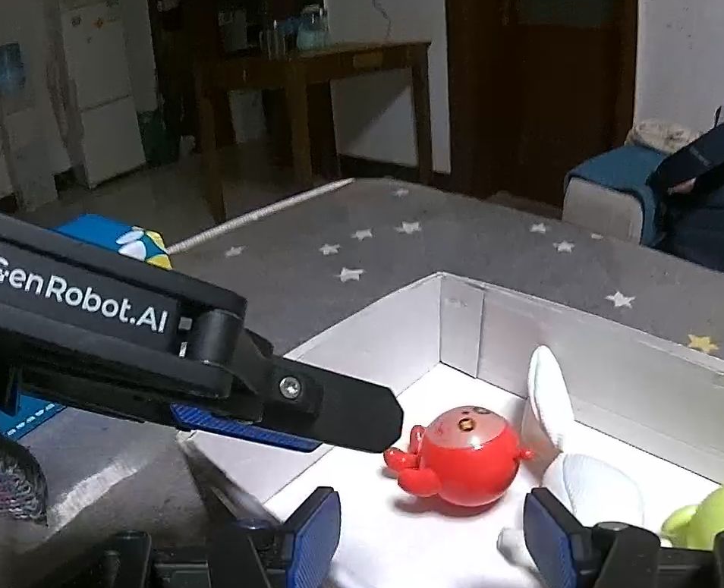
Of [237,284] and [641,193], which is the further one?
[641,193]

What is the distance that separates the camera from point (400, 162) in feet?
9.07

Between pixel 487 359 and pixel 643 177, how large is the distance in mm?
1034

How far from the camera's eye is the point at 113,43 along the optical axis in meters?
3.68

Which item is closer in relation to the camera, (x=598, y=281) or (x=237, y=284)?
(x=598, y=281)

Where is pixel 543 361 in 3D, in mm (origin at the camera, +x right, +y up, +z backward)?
(94, -34, -282)

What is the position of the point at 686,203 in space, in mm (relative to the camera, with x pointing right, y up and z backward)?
(701, 218, -1086)

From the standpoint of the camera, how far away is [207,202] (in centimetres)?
306.0

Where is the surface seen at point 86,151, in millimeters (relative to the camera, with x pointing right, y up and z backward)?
(-2080, 1111, -3812)

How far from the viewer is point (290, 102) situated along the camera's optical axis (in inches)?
80.43

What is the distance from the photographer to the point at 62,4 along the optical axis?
3.33 m

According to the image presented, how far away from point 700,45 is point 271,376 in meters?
1.99

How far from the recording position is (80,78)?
3.60 meters

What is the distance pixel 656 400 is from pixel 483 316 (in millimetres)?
111

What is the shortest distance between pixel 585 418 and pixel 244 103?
403.2cm

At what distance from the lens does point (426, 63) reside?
7.831 ft

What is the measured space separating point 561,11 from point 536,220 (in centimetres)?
194.9

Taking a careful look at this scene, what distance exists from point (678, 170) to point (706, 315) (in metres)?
0.76

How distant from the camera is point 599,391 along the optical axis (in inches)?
11.27

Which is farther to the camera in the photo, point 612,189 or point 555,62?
point 555,62

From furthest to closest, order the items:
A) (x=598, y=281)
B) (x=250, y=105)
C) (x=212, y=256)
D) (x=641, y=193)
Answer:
(x=250, y=105) → (x=641, y=193) → (x=212, y=256) → (x=598, y=281)

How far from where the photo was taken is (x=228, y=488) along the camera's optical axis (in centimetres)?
20.8

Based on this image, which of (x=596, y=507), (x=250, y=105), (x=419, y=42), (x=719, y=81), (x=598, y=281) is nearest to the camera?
(x=596, y=507)
